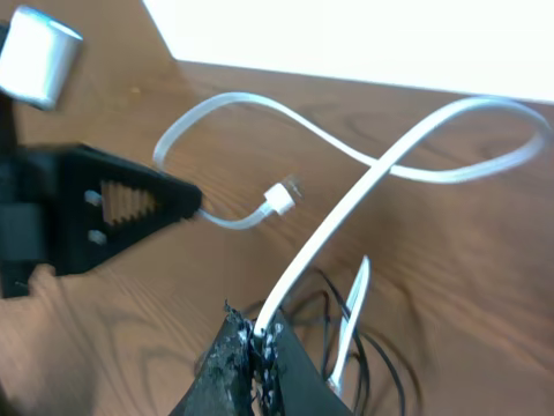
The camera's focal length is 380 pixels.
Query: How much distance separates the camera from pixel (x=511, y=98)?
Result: Estimated at 54.5 centimeters.
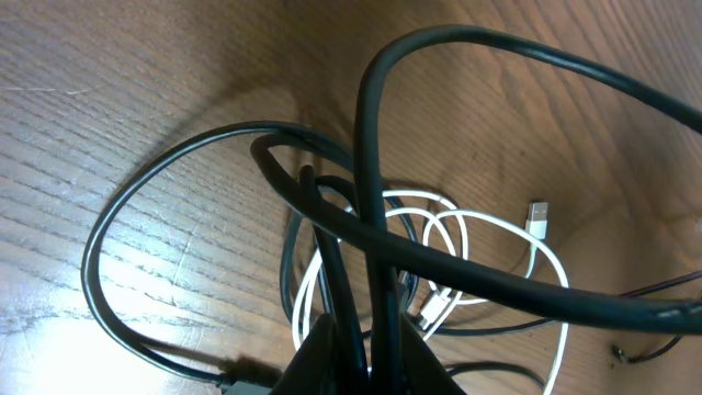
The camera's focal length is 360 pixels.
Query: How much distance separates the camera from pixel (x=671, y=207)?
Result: Estimated at 32.1 centimeters.
